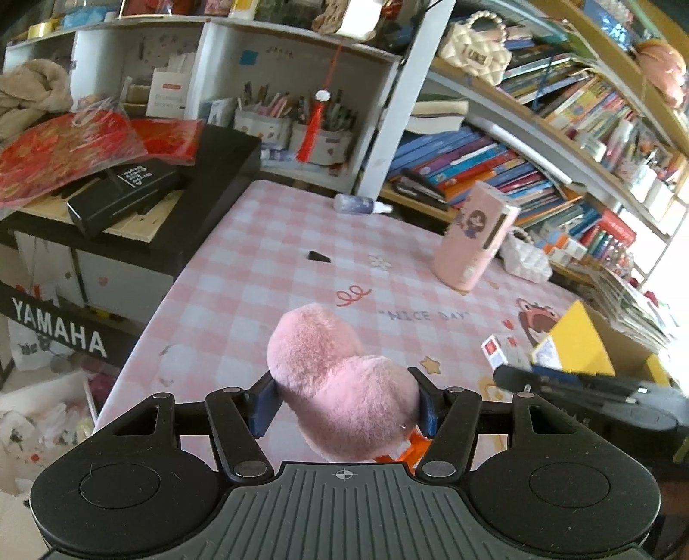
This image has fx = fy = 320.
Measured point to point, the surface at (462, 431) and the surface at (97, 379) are one hundred one centimetres apart.
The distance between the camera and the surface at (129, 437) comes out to six centimetres.
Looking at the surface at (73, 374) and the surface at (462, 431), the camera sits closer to the surface at (462, 431).
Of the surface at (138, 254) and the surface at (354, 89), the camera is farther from the surface at (354, 89).
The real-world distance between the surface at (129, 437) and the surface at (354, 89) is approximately eighty-two centimetres.
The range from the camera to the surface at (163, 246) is thirty-three centimetres.
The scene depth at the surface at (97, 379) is seventy-one centimetres.
